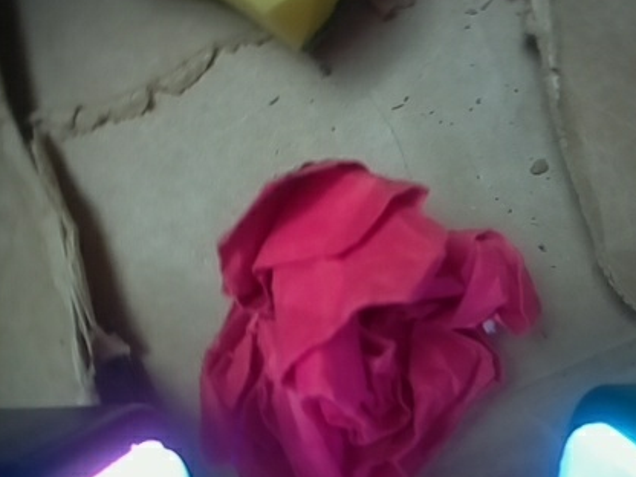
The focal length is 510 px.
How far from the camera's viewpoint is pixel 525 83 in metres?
0.097

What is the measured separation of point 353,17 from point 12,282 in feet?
0.300

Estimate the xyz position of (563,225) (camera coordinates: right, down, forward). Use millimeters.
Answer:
(48, -3, 96)

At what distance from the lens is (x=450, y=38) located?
3.90 inches

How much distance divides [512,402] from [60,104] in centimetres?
11.3

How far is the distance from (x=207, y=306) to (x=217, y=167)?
1.14 inches

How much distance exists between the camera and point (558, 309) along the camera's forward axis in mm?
96

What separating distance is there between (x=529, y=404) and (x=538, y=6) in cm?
7.8

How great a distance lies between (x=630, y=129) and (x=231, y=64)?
0.080 metres

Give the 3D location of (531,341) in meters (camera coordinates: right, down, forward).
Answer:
(0.043, 0.021, 0.097)

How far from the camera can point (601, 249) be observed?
9.4 cm

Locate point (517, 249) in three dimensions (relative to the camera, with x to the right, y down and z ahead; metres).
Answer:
(0.039, 0.002, 0.097)

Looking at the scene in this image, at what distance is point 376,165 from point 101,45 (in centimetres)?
6.3

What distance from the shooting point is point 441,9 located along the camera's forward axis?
99 millimetres

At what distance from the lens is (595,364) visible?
95 millimetres

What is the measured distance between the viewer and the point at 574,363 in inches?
3.78

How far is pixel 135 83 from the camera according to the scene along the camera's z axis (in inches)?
4.19

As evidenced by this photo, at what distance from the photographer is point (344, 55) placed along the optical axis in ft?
0.334
